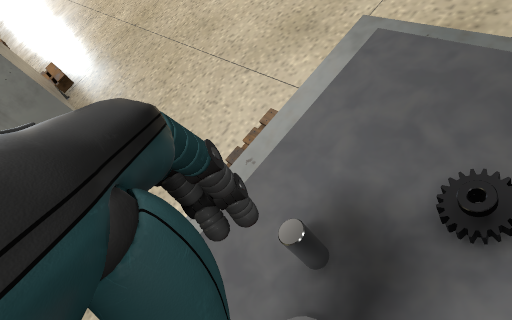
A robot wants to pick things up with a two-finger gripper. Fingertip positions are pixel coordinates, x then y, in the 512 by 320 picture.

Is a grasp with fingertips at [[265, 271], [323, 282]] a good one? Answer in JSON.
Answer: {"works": false, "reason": "misses"}

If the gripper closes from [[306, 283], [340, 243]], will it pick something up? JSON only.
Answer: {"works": false, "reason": "misses"}

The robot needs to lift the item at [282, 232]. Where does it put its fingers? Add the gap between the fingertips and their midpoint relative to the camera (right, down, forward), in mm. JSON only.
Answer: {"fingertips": [[286, 261], [320, 225]], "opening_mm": 52, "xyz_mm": [50, 88, 419]}

